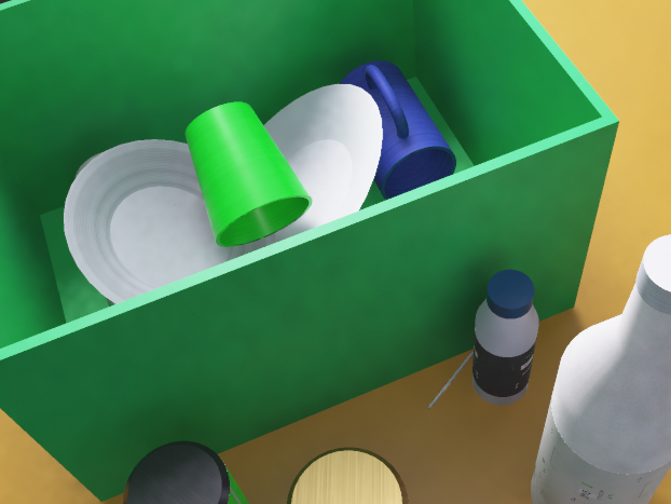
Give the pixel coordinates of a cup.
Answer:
[243,176]

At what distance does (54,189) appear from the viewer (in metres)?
0.79

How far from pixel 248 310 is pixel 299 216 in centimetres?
18.5

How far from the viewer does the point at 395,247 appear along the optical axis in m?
0.53

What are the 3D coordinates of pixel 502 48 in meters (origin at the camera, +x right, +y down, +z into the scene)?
(0.120, -0.147, 0.620)

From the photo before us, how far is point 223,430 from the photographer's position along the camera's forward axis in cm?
62.7

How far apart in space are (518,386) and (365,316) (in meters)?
0.14

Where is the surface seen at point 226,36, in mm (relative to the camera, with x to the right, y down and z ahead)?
(-92, -182, 726)

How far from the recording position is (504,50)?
2.026ft

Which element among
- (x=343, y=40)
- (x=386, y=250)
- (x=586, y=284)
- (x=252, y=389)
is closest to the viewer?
(x=386, y=250)

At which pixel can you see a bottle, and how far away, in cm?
(505, 338), 56.8 cm

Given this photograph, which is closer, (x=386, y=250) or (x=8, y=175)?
(x=386, y=250)

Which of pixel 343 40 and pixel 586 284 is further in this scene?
pixel 343 40

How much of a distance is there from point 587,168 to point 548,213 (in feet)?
0.13

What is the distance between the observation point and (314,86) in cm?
81.0

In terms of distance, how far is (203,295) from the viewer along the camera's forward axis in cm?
48.8

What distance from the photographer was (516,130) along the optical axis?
65.1cm

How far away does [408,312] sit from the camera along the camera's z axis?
59.4 centimetres

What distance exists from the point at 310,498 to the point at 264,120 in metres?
0.38
